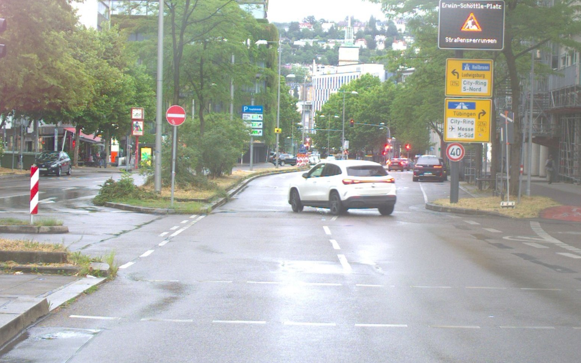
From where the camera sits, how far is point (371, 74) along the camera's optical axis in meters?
41.8

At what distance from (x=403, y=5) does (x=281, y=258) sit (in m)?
24.3

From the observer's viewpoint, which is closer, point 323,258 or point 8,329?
point 8,329

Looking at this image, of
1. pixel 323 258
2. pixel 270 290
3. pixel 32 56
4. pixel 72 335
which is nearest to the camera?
pixel 72 335

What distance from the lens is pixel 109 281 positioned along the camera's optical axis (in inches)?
645

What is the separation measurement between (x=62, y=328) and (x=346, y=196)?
25922 millimetres

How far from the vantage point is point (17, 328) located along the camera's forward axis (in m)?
10.9

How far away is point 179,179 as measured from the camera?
4857 centimetres

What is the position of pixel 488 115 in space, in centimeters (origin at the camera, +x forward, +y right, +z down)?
(4163, 636, -210)

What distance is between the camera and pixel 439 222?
33953mm

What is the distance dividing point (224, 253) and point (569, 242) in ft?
29.1

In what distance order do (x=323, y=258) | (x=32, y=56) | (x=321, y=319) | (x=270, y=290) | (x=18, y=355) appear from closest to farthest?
(x=18, y=355) < (x=321, y=319) < (x=270, y=290) < (x=323, y=258) < (x=32, y=56)

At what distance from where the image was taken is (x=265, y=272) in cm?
1822

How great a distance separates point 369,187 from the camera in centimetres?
3660

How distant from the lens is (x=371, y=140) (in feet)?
138

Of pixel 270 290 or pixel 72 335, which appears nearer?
pixel 72 335

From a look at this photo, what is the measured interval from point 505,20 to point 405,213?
7.84 metres

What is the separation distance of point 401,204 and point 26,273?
70.5 ft

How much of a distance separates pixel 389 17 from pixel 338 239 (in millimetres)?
16485

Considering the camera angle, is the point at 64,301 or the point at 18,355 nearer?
the point at 18,355

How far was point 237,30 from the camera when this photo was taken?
5160 centimetres

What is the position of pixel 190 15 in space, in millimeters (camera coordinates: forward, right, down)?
(50088, -3847, -6369)

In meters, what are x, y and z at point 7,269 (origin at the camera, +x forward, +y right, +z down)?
(16.79, -3.66, 1.12)
